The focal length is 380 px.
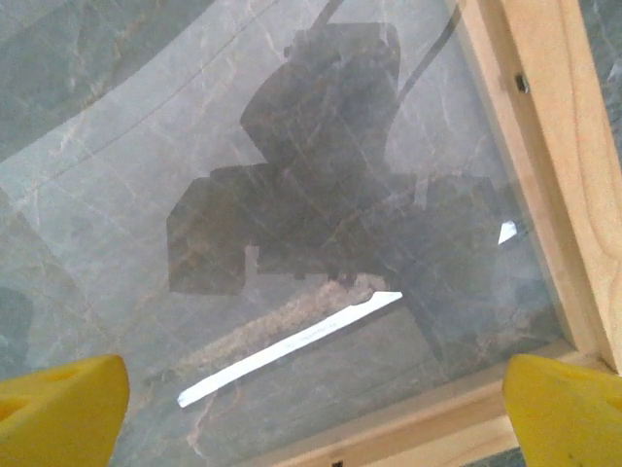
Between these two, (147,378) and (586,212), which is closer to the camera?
(586,212)

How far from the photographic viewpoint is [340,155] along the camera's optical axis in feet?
0.357

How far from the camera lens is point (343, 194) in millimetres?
113

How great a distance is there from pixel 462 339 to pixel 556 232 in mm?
45

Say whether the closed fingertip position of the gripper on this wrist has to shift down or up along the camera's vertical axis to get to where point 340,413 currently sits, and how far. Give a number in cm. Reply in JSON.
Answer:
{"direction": "down", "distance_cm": 3.3}

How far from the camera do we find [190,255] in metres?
0.120

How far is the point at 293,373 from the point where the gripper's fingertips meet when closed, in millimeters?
44

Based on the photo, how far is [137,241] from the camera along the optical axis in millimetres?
119

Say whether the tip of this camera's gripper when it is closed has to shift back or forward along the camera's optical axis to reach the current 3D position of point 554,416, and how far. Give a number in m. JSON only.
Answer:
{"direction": "back", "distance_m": 0.018}

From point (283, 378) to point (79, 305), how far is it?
7.4 centimetres

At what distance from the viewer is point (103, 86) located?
0.104 meters

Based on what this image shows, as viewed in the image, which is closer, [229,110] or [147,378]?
[229,110]

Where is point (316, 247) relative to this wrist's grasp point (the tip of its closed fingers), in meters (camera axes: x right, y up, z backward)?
(0.000, 0.030, -0.025)

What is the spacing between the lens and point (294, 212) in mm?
115

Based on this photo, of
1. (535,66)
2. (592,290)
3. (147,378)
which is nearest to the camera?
(535,66)

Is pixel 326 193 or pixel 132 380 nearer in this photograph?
pixel 326 193

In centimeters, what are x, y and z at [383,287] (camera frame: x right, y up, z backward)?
(2.2, -1.8, -12.2)

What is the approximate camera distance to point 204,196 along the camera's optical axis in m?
0.114

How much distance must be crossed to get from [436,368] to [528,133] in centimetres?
8.2

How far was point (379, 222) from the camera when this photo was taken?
11.5cm

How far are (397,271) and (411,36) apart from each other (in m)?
0.067

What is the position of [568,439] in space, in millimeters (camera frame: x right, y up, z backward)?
(48, -40, -72)

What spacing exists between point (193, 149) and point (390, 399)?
0.108 m

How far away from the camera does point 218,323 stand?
5.05 inches

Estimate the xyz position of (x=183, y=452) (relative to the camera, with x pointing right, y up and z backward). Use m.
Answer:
(-0.052, -0.087, -0.148)

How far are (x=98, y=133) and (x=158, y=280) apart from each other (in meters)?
0.048

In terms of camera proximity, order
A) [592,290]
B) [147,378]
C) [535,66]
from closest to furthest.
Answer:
[535,66], [592,290], [147,378]
